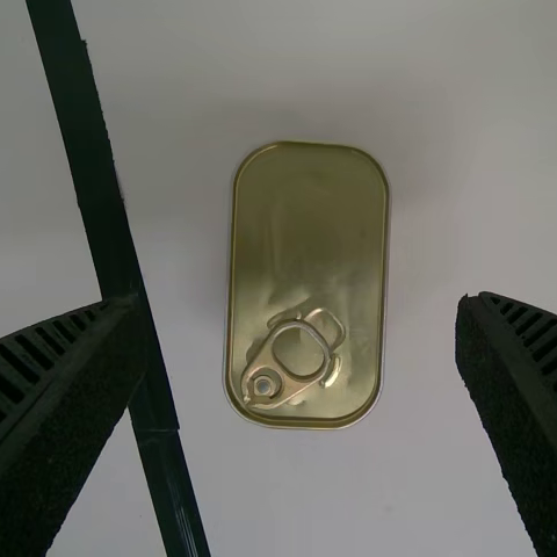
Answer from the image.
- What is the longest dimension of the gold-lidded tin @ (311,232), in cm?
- I make the gold-lidded tin @ (311,232) about 10.1 centimeters.
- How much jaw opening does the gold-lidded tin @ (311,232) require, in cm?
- 5.5 centimeters wide.
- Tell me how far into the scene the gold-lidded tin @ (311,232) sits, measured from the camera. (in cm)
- I'd estimate 16.1 centimeters.
